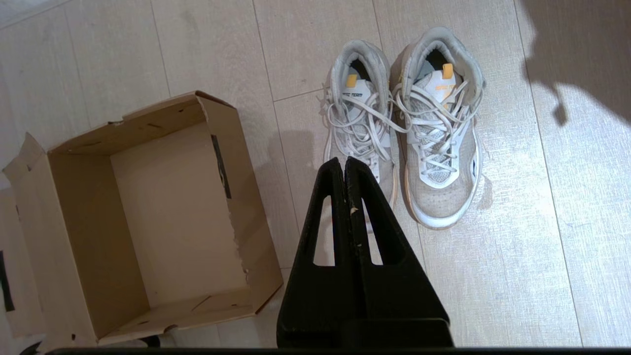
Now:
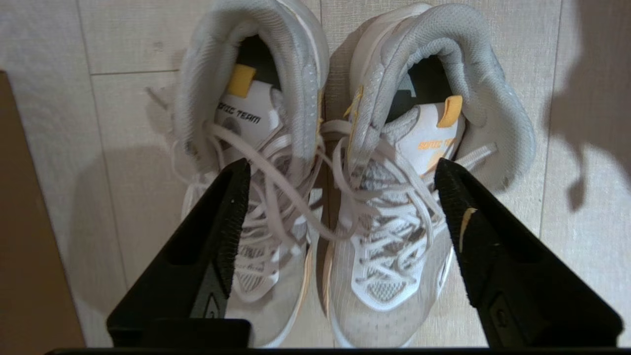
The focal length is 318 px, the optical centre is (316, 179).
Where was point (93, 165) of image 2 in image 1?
[275, 146]
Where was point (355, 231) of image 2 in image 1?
[415, 142]
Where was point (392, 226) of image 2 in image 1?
[433, 134]
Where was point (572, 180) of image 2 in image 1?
[554, 106]
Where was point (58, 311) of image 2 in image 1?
[263, 225]
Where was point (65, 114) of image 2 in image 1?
[261, 123]
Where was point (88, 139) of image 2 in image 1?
[272, 133]
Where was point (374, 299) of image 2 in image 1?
[434, 182]
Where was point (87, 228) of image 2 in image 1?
[273, 181]
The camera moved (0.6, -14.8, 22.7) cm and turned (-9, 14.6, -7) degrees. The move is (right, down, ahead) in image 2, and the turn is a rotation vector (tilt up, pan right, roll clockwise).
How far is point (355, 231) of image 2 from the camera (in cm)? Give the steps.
Match in image 1: (415, 142)
Lens distortion: small
Without the rotation = (415, 142) rotated by (9, -14.6, 7) degrees = (339, 100)
Disparity in y = 100 - 231 = -131 px
Pixels from centre = 100 - 179 = -79 px
Depth = (focal length * move down - pixels from centre * move ahead) / disparity = (318 * (-14.8) - (-79) * 22.7) / (-131) = (-4706.4 - (-1793.3)) / (-131) = -2913.1 / (-131) = 22.2 cm
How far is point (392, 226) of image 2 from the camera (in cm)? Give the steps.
Match in image 1: (433, 134)
Lens distortion: small
Without the rotation = (433, 134) rotated by (9, -14.6, 7) degrees = (357, 95)
Disparity in y = 95 - 226 = -131 px
Pixels from centre = 95 - 179 = -84 px
Depth = (focal length * move down - pixels from centre * move ahead) / disparity = (318 * (-14.8) - (-84) * 22.7) / (-131) = (-4706.4 - (-1906.8)) / (-131) = -2799.6 / (-131) = 21.4 cm
